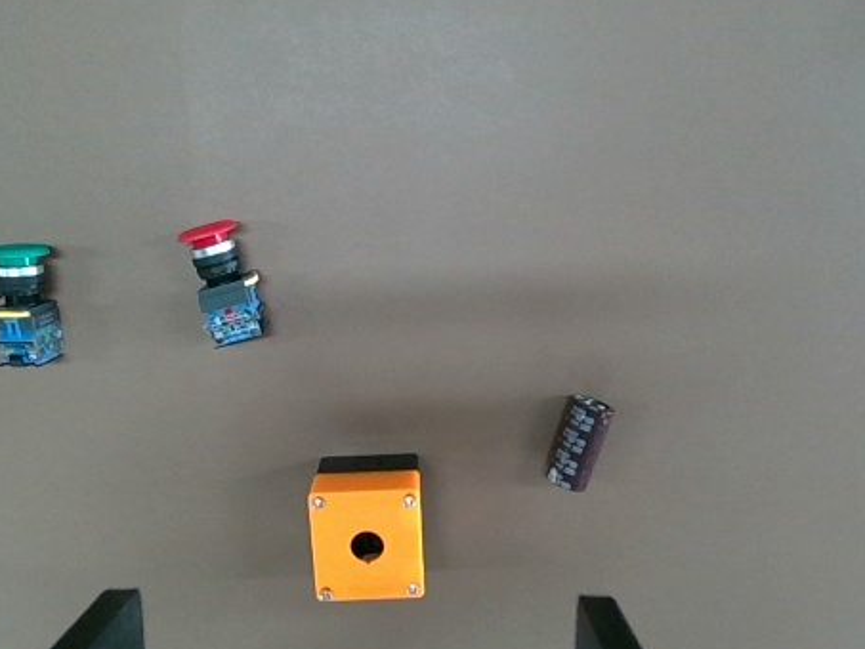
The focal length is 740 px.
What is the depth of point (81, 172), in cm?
48.2
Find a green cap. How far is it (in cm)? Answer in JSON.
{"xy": [14, 254], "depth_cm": 46.1}
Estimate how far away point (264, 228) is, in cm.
49.2
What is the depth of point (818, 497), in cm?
54.4
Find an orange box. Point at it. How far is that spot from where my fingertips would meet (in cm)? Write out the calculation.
Where the fingertips would meet: at (366, 613), depth: about 16.4 cm
Orange box: at (365, 499), depth: about 47.7 cm
Ahead = object depth - fingertip depth = 47.7 - 16.4 = 31.3 cm
Right of the fingertips: about -2.1 cm
Down from the fingertips: about 4.0 cm
Distance = sqrt(ahead^2 + right^2 + down^2) = sqrt(31.3^2 + (-2.1)^2 + 4.0^2) = 31.6 cm
